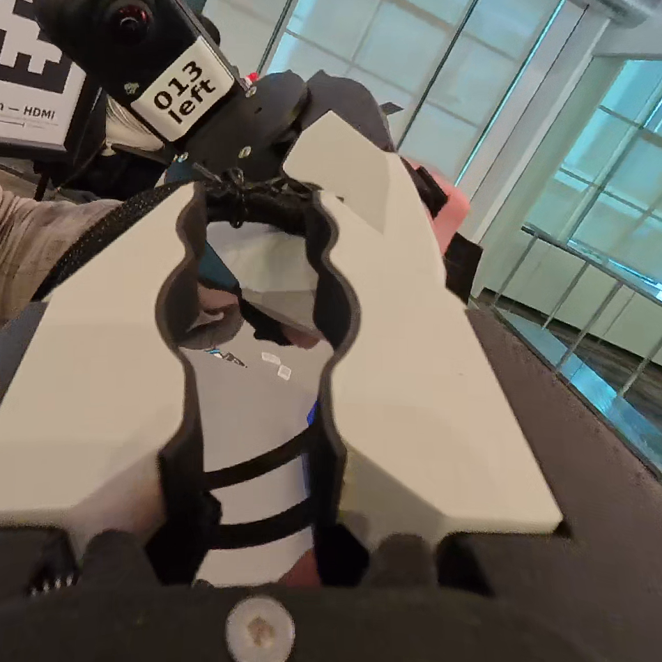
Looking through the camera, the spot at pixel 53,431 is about seventy millimetres away.
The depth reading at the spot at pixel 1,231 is three hundred ninety-seven millimetres.
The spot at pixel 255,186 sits one hundred fifty-six millimetres from the camera.
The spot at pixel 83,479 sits sixty-six millimetres from the camera.
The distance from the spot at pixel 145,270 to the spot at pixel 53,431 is thirty-six millimetres.
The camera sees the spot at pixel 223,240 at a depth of one hundred eighty-four millimetres.
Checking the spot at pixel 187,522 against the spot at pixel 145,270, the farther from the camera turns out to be the spot at pixel 187,522.
